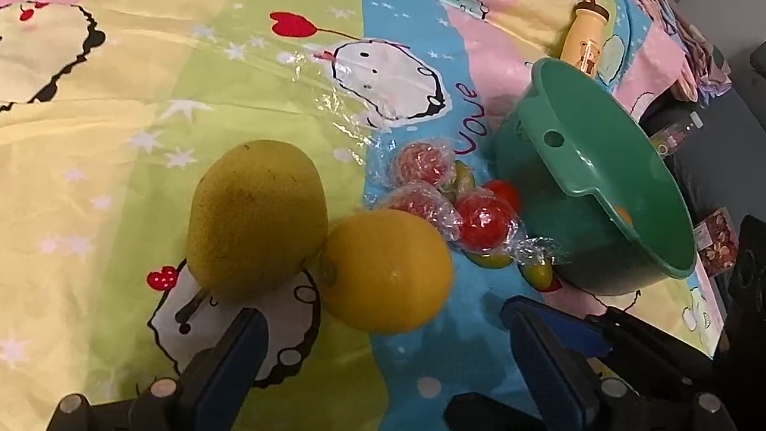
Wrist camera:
Between the round yellow citrus and the small yellow bottle located at 587,34, which would max() with key set to pixel x return, the round yellow citrus or the small yellow bottle located at 587,34? -> the small yellow bottle
To carry something from the yellow-green pear-shaped fruit located at 257,218 over to the small yellow bottle located at 587,34, which direction in the camera image does the arm travel, left or right? -> right
Counting sideways only, which of the round yellow citrus or the yellow-green pear-shaped fruit located at 257,218 sits farther from the right side of the frame? -> the yellow-green pear-shaped fruit
Would the small yellow bottle located at 587,34 have a bigger row number than the round yellow citrus in an image array where row 0 is the top? -> no
Would the small yellow bottle located at 587,34 need a longer hook than the round yellow citrus to pull it in to the camera? -> yes
